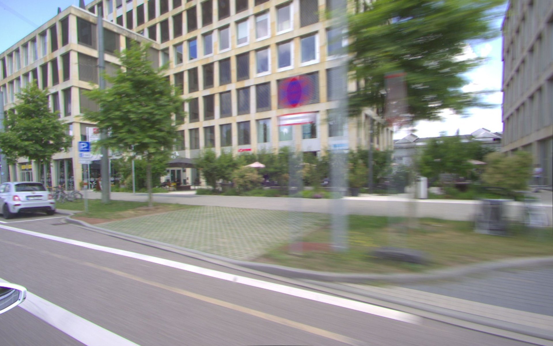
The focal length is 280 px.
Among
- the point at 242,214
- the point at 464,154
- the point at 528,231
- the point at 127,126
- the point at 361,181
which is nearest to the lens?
the point at 528,231

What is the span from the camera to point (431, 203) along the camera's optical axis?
41.8 feet

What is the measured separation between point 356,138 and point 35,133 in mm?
24739

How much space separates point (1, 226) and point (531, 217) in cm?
1541

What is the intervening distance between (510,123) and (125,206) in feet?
132

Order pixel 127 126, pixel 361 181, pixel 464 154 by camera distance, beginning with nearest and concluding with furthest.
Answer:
1. pixel 127 126
2. pixel 464 154
3. pixel 361 181

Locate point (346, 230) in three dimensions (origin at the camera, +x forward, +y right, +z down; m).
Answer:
(7.86, 1.95, 1.40)

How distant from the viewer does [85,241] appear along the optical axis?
7.20 meters

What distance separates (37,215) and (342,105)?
48.3 ft

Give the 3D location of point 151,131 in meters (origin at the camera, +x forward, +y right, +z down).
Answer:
(13.65, -6.07, -2.17)

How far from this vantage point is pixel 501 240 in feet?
20.1

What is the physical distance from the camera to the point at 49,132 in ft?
65.6

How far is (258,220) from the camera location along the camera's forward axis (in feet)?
31.8

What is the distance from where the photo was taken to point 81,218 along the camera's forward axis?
1084cm

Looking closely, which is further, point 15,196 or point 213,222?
point 15,196

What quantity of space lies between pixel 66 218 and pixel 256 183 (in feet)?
34.2

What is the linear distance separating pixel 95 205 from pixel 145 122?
5842mm

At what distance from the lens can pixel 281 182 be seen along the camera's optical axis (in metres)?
17.7

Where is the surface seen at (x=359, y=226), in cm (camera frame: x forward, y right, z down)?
(835, 245, 136)

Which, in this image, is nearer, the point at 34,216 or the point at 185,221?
the point at 185,221

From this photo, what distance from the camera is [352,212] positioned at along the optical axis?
11002 mm

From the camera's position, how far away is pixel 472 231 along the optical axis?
7.03 metres
